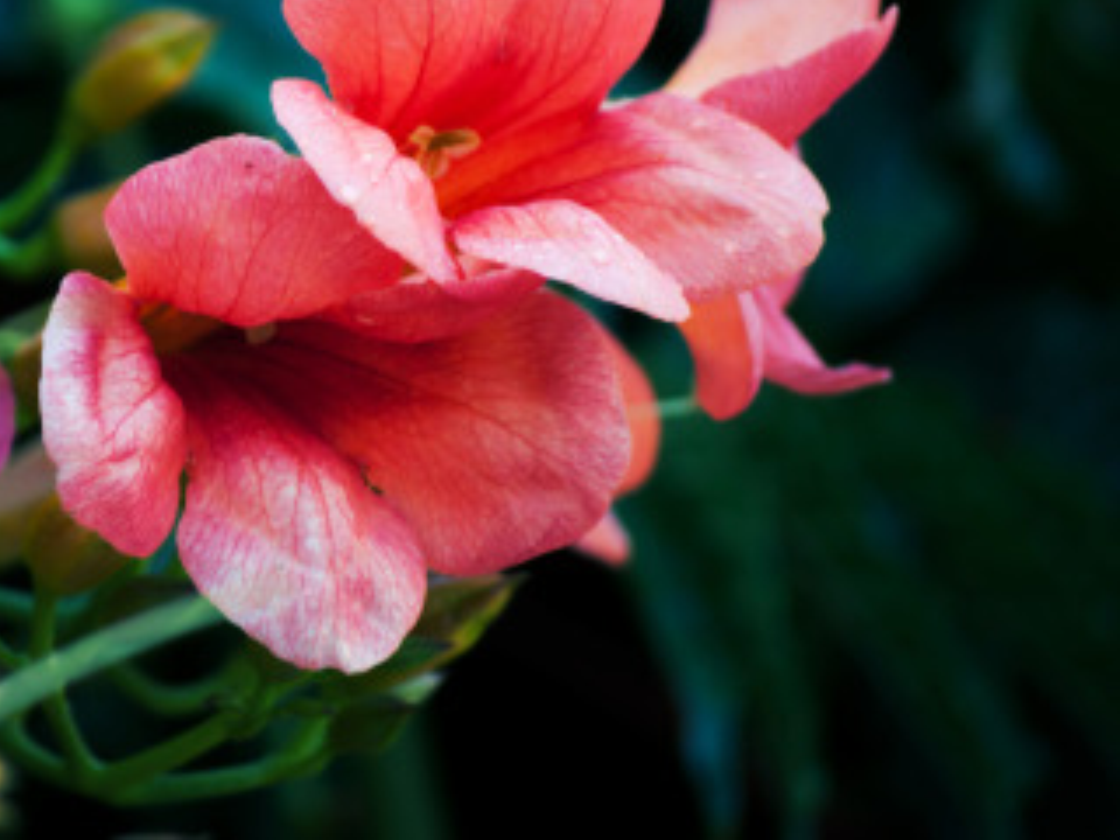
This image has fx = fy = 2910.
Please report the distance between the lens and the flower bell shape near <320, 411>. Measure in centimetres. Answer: Approximately 32.4 centimetres.
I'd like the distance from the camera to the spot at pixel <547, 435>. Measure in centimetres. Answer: 31.0 centimetres.
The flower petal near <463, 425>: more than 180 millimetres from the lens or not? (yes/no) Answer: Yes
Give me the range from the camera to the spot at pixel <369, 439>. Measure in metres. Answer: I'd say 0.320 metres.
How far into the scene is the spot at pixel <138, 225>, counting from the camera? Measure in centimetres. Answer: It's about 30.2 centimetres away.
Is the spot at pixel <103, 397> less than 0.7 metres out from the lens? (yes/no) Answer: Yes
